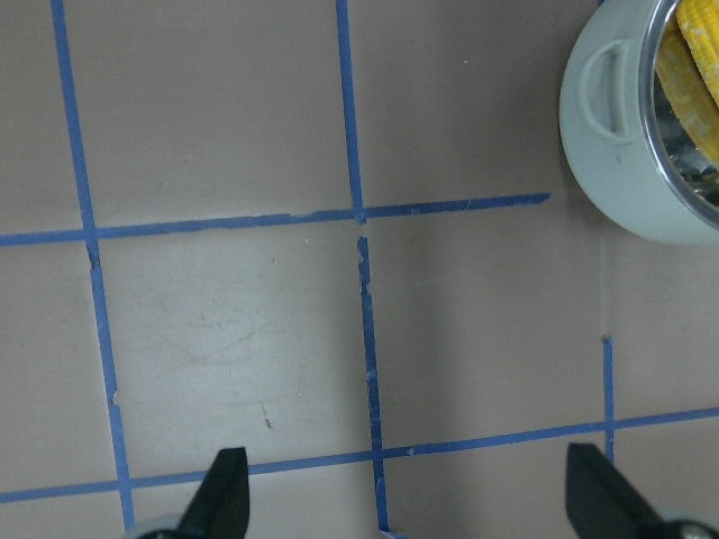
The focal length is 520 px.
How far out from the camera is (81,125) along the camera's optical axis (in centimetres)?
45.4

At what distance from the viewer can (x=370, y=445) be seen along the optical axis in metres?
0.516

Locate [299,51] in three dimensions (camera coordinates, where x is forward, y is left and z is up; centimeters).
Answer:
(46.5, 5.8, 19.5)

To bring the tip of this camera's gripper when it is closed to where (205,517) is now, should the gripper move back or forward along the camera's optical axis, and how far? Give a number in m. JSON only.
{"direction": "back", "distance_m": 0.049}

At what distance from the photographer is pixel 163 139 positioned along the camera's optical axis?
463mm

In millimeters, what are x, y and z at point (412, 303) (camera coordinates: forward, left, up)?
(504, -47, -34)

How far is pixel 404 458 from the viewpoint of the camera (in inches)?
20.54

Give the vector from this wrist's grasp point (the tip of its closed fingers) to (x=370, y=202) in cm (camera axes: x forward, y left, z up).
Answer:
(32.7, 0.6, 12.0)

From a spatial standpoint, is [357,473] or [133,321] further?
[357,473]

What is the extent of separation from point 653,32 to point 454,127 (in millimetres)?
176

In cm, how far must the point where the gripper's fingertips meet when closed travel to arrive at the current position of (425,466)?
39.4

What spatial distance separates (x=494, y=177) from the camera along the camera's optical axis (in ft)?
1.630

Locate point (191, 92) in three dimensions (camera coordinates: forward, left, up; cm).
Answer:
(46.1, 15.3, 15.6)

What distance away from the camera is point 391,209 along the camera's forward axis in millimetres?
491

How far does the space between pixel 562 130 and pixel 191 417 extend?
17.09 inches

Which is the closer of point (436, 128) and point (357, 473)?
point (436, 128)

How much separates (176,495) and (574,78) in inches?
20.74

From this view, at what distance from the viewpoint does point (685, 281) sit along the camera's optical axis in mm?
528

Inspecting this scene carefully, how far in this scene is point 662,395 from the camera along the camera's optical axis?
1.775ft

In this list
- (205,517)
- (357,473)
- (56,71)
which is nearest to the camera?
(205,517)

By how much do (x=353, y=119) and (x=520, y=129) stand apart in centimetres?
16.0

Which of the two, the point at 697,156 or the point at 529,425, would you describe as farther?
the point at 529,425

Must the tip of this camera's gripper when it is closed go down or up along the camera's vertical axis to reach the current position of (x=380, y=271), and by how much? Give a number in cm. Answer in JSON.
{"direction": "up", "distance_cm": 5.6}

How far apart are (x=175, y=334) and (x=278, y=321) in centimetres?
9.5

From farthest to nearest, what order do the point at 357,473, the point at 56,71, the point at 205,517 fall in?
the point at 357,473
the point at 56,71
the point at 205,517

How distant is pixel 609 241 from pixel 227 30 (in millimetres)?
411

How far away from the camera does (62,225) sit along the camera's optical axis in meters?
0.463
